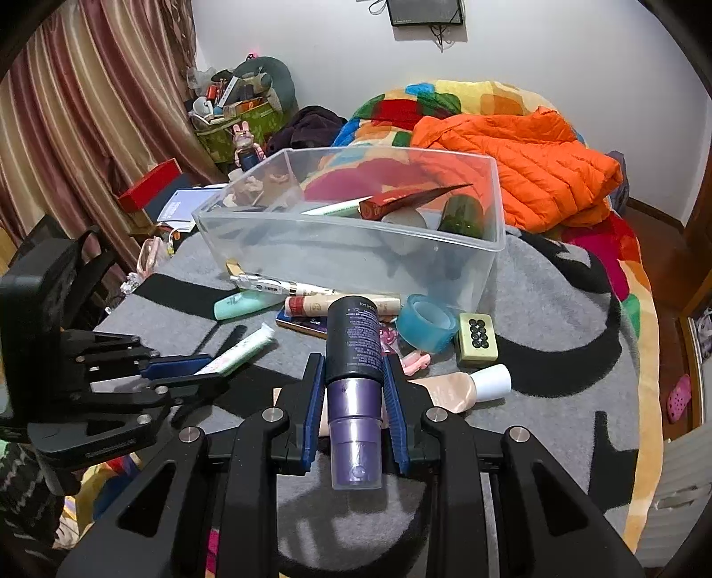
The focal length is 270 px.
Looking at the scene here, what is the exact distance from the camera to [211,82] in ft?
4.559

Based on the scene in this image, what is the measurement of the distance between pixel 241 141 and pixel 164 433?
1.236 metres

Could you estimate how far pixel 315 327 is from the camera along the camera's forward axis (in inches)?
7.78

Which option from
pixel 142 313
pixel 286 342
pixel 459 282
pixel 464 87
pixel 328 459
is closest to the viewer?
pixel 328 459

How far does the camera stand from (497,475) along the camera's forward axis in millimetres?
61

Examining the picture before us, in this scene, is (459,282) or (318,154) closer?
(459,282)

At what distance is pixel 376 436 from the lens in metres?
0.098

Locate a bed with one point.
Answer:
[618, 266]

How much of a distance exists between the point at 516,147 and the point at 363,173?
360 mm

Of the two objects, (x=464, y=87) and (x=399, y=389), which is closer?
(x=399, y=389)

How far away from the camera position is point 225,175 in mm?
1782

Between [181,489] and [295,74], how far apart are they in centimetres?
207.9

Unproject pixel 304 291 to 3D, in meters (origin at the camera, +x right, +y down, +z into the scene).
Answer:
(-0.035, -0.003, 0.208)

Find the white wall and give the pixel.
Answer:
[334, 45]

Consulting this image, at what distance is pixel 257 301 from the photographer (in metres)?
0.219

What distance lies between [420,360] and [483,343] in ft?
0.140

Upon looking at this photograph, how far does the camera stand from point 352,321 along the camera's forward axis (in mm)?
125

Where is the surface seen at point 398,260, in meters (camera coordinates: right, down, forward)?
(0.031, -0.022, 0.173)

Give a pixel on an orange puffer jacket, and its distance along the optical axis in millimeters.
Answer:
(525,169), 373 millimeters

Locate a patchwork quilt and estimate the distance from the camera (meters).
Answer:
[400, 106], 0.684 meters

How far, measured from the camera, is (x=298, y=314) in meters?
0.198

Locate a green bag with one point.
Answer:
[240, 119]
